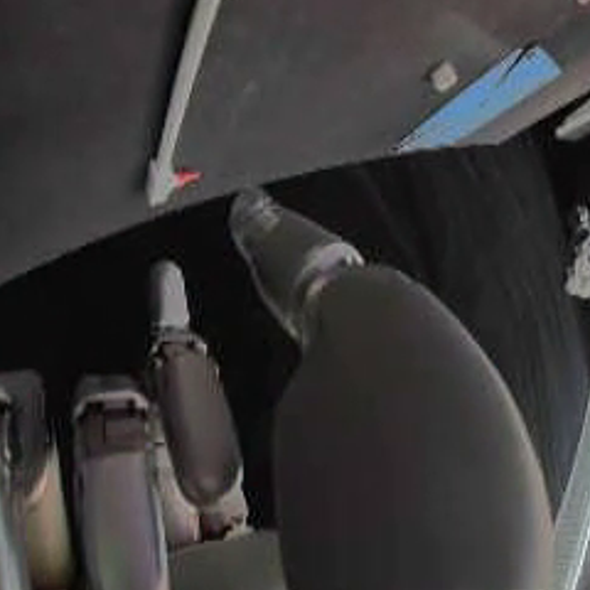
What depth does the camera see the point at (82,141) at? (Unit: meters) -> 0.140 meters
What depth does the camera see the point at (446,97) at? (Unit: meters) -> 0.325 meters
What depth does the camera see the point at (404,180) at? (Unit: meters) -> 1.095 meters
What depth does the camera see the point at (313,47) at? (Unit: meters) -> 0.172 meters
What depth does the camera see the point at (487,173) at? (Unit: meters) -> 1.492 meters
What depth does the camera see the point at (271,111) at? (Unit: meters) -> 0.216 meters
